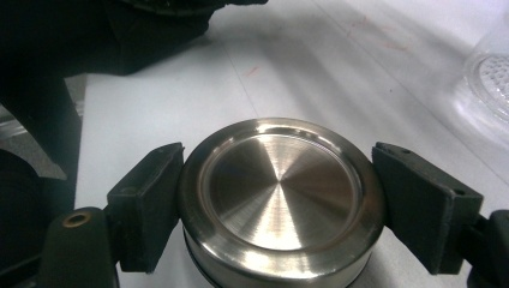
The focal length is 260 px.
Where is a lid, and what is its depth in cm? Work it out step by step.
Location: (281, 198)
Endpoints: (179, 202), (382, 202)
Size in the image = 382 - 179 = 203 px
Real size: about 6.3 cm
Depth = focal length * real size / size in the image = 260 * 6.3 / 203 = 8.1 cm
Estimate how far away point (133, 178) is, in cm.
7.1
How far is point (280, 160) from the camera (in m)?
0.09
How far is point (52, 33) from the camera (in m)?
0.18
